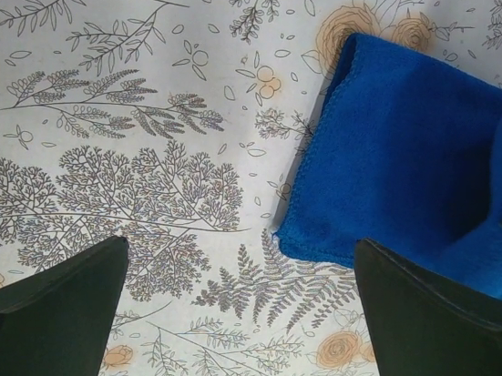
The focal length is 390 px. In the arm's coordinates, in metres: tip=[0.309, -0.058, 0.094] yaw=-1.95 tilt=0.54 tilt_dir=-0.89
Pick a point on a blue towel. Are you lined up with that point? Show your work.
Blue towel: at (404, 167)
Spot straight below the gripper: (199, 167)
Offset right in the picture ≈ 0.133 m
Offset up in the picture ≈ -0.009 m
Picture right, in the arm's axes = (cos(yaw), sin(yaw)) = (cos(-1.95), sin(-1.95)) = (-0.370, -0.929)
Picture up, in the arm's axes = (-sin(yaw), cos(yaw)) = (0.929, -0.370)
Move = offset right × picture right + offset up × picture up = 0.133 × (-0.370, -0.929) + (-0.009) × (0.929, -0.370) = (-0.058, -0.120) m
Goal = tip + move = (0.309, -0.058) + (-0.058, -0.120) = (0.251, -0.178) m
Length of the move = √((-0.058)² + (-0.120)²) = 0.133 m
Lined up (within 0.02 m)? 0.133 ≥ 0.02, so no
